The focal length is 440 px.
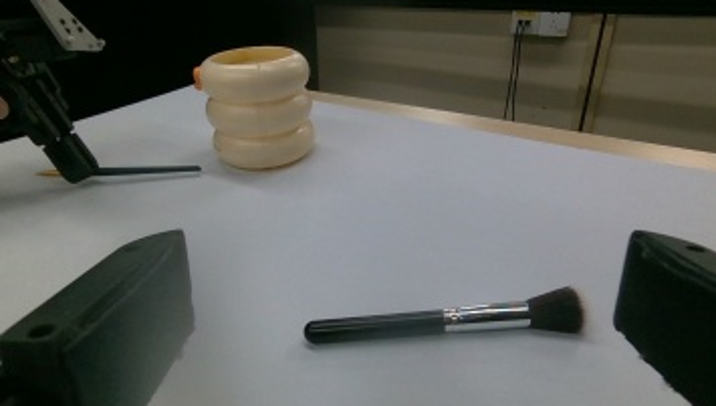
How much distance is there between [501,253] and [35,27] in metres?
0.398

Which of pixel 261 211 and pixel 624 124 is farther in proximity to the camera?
pixel 624 124

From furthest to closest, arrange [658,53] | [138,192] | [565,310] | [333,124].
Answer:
[658,53], [333,124], [138,192], [565,310]

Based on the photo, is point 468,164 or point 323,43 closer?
point 468,164

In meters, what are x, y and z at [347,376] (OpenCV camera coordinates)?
(-0.005, 0.086, 0.214)

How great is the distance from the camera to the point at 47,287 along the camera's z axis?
285 millimetres

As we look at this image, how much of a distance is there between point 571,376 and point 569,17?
1389 millimetres

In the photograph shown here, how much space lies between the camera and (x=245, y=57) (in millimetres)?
445

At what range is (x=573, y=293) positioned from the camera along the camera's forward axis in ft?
0.757

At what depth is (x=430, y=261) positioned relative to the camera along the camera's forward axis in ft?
0.949

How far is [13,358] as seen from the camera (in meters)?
0.054

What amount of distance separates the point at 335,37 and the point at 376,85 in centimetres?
24.8

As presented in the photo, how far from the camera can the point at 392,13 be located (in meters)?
1.595

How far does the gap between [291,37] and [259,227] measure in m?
1.261

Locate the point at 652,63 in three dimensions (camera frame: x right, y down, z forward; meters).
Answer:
(0.869, -0.411, 1.286)

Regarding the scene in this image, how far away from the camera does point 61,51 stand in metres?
0.369

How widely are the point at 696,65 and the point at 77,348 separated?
5.239 ft

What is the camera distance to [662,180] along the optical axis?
368 mm

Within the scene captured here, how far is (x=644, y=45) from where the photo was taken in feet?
4.192

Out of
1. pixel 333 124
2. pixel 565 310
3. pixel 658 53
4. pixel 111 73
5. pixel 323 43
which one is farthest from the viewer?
pixel 323 43

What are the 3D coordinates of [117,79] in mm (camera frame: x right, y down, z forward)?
(-551, -283, 1015)

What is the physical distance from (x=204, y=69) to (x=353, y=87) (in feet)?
4.812

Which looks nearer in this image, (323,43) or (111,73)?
(111,73)
